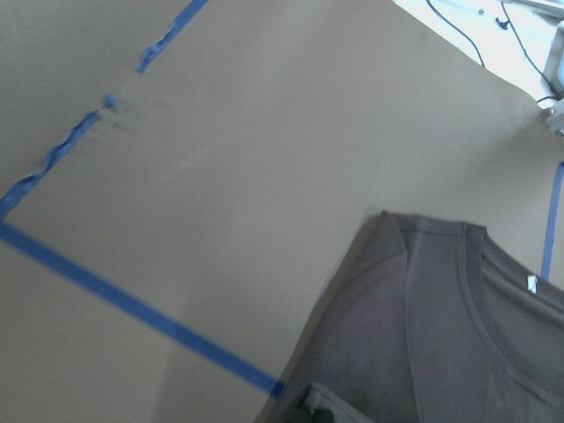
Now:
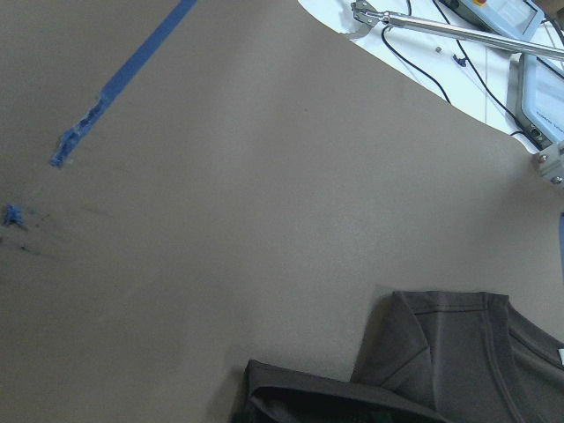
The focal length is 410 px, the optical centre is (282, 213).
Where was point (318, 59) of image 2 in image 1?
[351, 8]
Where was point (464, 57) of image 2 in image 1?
[507, 21]
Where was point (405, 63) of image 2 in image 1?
[443, 21]
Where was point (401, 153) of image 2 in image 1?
[413, 94]
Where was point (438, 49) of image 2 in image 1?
[481, 12]
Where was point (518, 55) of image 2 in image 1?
out of view
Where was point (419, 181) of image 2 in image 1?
[425, 118]
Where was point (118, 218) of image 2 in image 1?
[180, 113]
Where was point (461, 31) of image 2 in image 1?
out of view
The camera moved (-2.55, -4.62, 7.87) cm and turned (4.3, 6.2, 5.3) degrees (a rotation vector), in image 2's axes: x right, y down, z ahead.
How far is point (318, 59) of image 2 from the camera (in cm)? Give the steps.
Same point in image 1: (351, 8)
Lens distortion: small
Without the rotation = (351, 8) rotated by (-4.3, -6.2, -5.3) degrees = (288, 44)
Shift in x = 288 - 318 = -30 px
Pixels from centre = 288 - 282 = 6 px
Depth = (focal length * move right - pixels from centre * move ahead) / shift = (410 * (-2.55) - 6 * 7.87) / (-30) = (-1045.5 - 47.22) / (-30) = -1092.72 / (-30) = 36.4 cm
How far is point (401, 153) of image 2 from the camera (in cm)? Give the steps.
Same point in image 1: (413, 94)
Lens distortion: small
Without the rotation = (413, 94) rotated by (-4.3, -6.2, -5.3) degrees = (354, 120)
Shift in x = 354 - 401 = -47 px
Pixels from centre = 354 - 282 = 72 px
Depth = (focal length * move right - pixels from centre * move ahead) / shift = (410 * (-2.55) - 72 * 7.87) / (-47) = (-1045.5 - 566.64) / (-47) = -1612.14 / (-47) = 34.3 cm
